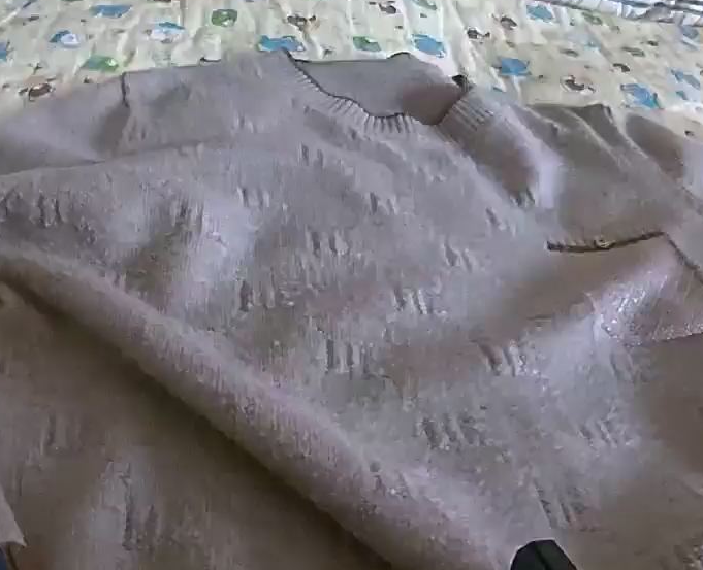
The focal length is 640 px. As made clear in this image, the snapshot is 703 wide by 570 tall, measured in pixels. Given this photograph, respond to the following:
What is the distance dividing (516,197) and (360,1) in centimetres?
27.3

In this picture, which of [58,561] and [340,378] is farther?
[340,378]

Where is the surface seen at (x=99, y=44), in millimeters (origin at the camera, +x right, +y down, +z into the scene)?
(-188, -194, 447)

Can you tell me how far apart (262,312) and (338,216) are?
80mm

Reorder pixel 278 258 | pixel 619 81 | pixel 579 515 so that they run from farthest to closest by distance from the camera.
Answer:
pixel 619 81 > pixel 278 258 > pixel 579 515

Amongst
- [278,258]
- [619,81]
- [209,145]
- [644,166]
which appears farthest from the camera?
[619,81]

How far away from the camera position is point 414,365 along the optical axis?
244 mm

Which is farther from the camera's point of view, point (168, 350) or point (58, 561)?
point (168, 350)

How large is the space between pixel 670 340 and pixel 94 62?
1.373 ft

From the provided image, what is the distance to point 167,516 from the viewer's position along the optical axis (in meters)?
0.17

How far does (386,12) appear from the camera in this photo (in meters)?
0.54

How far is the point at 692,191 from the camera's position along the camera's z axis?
1.264 ft

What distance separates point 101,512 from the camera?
0.17m

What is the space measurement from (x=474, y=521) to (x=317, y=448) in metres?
0.05

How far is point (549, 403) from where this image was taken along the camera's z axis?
24.1 centimetres

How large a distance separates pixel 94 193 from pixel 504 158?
250 mm

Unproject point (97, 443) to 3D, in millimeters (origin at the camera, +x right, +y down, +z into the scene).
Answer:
(-81, 50, 188)

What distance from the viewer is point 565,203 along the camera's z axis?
0.38 metres

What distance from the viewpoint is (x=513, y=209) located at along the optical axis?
1.180 feet

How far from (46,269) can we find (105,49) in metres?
0.28

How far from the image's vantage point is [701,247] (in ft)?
1.09

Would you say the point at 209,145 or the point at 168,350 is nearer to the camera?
the point at 168,350

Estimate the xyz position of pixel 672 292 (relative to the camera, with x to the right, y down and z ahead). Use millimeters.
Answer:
(167, -1, 302)
